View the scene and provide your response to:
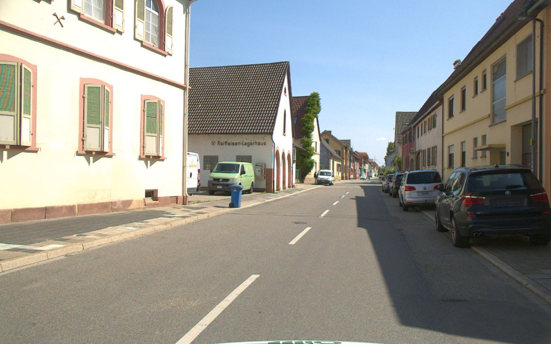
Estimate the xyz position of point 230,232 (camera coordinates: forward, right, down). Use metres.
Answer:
(11.47, -1.24, 1.50)

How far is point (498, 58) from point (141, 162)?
1544 centimetres

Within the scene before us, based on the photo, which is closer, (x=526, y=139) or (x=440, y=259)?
(x=440, y=259)

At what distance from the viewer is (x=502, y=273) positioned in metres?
7.44

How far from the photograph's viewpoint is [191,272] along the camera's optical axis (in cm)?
701

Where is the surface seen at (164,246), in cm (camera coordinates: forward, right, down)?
(945, -237, 151)

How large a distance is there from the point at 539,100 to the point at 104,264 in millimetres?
14652

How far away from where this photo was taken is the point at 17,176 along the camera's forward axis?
11.3 metres

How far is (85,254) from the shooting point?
8311 mm

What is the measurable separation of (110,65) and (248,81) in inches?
913

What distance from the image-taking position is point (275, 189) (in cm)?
3522

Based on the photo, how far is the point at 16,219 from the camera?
11.2m

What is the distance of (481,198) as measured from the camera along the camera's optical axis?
933 cm

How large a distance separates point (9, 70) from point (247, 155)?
22.5 meters

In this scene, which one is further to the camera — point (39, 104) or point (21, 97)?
point (39, 104)

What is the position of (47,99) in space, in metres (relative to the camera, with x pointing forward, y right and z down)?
(12.15, -6.09, -1.73)

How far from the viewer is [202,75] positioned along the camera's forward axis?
39.3m

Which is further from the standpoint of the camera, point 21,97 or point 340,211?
point 340,211

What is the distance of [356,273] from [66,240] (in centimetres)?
575

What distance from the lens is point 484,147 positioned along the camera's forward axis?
64.2 feet

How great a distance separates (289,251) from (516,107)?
43.0ft

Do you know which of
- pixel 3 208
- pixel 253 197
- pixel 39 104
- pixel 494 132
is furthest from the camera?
pixel 253 197

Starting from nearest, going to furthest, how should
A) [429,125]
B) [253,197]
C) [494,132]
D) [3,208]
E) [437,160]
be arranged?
[3,208] < [494,132] < [253,197] < [437,160] < [429,125]
